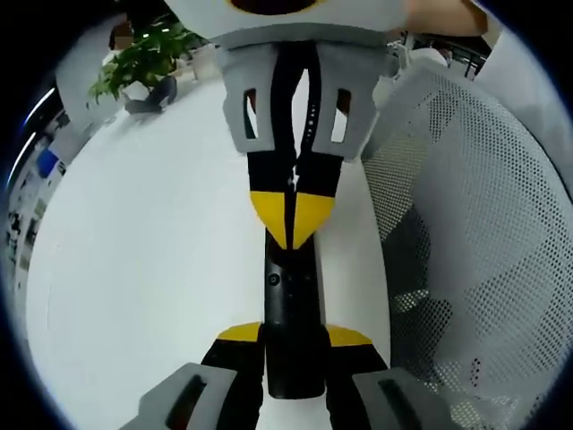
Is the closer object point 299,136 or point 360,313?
point 360,313

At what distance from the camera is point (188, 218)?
0.181 meters

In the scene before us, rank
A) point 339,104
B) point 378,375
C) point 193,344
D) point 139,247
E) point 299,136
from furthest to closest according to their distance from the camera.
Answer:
point 299,136, point 139,247, point 193,344, point 339,104, point 378,375

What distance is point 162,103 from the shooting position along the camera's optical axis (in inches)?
13.13

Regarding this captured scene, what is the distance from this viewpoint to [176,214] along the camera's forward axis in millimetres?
183

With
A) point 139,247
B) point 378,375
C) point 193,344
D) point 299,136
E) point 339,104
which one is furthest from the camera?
point 299,136

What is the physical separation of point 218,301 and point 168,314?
0.056 meters

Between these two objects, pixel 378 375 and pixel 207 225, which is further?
pixel 207 225

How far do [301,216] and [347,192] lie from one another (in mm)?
93

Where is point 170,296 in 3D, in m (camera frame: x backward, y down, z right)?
(-0.140, 0.064, -0.117)

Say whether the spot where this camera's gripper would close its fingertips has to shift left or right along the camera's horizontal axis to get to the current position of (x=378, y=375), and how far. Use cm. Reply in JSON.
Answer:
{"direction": "right", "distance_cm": 3.5}

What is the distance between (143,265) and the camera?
0.153 meters

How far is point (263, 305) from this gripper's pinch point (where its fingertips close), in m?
0.032

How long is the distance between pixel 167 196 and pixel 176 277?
0.108 metres

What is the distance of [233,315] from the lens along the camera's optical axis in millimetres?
137

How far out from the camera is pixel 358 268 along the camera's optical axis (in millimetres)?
154

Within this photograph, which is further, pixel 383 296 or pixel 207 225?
pixel 207 225

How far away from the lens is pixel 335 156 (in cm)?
9.6

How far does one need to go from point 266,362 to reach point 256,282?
0.226 ft

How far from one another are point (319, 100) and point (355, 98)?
0.060 feet

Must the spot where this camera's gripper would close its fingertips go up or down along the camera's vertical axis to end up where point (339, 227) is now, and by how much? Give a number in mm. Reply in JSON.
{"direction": "up", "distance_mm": 52}

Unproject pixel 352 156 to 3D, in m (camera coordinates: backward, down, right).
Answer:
(-0.094, -0.039, 0.030)

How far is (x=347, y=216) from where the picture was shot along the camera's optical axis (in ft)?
0.588

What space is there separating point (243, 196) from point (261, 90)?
0.414ft

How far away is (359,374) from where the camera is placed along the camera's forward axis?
0.057 meters

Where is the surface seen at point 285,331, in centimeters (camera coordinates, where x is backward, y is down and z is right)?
(-10.6, 6.5, -0.7)

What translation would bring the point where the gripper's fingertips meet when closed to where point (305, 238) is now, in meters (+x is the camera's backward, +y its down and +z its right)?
(-0.010, -0.043, 0.009)
